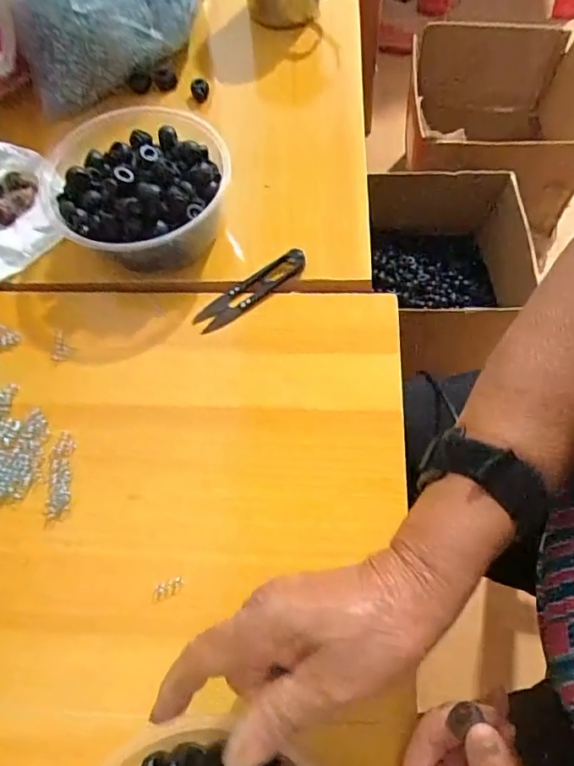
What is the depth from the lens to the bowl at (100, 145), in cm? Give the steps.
Edges: (44, 178), (230, 178)
True size parallel to the image plane ≈ 14.9 cm
Apparent size = 230 − 44 = 186 px
Focal length ≈ 520 px
Depth = focal length × true size ÷ apparent size = 520 × 14.9 ÷ 186 = 41.7 cm
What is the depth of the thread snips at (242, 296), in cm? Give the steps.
Edges: (194, 325), (302, 250)
True size parallel to the image plane ≈ 10.4 cm
Apparent size = √((302 − 194)² + (325 − 250)²) = 131 px
Depth = focal length × true size ÷ apparent size = 520 × 10.4 ÷ 131 = 41.3 cm
